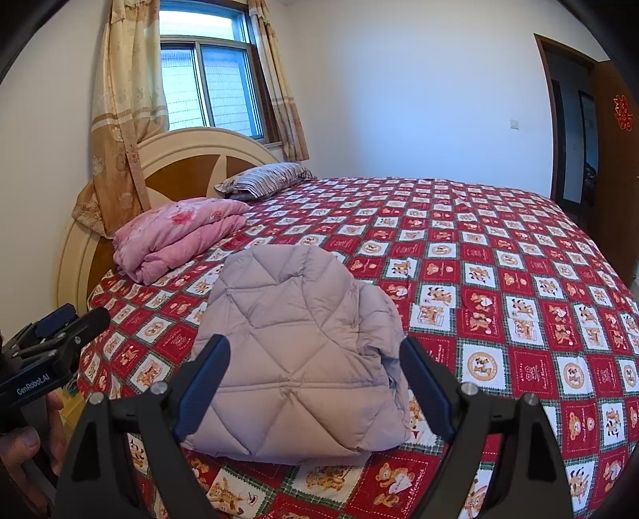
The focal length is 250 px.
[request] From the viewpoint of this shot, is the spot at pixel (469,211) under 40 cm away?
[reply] nope
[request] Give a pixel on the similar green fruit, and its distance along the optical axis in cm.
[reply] I don't see a similar green fruit.
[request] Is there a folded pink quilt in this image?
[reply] yep
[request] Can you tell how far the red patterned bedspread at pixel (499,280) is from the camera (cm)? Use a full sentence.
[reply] The red patterned bedspread at pixel (499,280) lies at roughly 42.1 cm from the camera.
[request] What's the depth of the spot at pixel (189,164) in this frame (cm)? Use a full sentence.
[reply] Seen from the camera, the spot at pixel (189,164) lies at a depth of 118.8 cm.
